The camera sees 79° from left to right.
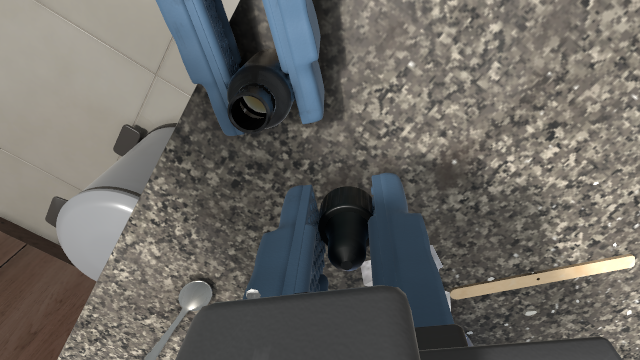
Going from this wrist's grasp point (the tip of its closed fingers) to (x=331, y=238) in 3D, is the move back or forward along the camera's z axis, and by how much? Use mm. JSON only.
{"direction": "back", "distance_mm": 21}

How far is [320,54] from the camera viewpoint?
0.199 m

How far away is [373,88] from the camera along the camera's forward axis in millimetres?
206

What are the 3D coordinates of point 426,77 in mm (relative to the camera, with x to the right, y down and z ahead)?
(55, -53, 201)

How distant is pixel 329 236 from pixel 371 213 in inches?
0.70

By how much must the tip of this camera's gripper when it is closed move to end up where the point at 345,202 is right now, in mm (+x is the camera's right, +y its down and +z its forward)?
(-2, -3, -14)

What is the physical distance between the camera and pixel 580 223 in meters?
0.237

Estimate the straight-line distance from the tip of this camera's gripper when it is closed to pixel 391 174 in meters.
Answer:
0.024

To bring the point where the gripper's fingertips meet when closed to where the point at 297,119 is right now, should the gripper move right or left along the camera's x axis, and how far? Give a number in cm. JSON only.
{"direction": "left", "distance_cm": 2.3}

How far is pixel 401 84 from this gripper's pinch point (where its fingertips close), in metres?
0.083

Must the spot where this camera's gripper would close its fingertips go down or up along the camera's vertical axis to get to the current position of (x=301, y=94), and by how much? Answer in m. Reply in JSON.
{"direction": "up", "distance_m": 0.050}

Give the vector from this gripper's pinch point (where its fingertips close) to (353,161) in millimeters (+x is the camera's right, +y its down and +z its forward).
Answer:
(8, -22, 69)

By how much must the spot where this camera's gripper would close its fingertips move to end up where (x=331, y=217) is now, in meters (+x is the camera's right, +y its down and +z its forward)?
(-0.007, 0.002, -0.012)

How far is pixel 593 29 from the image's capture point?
186mm

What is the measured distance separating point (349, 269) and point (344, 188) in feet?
0.112

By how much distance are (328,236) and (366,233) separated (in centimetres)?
1.4

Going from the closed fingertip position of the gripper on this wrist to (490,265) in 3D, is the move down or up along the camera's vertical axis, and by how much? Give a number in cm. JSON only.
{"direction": "down", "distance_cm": 4.4}

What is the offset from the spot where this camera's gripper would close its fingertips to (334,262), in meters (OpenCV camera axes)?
(-0.006, 0.016, -0.025)

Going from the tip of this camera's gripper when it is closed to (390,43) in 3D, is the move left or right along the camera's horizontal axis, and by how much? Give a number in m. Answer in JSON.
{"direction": "right", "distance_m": 0.024}

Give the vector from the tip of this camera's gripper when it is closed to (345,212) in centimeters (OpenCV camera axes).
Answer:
(-0.2, 0.0, -1.4)
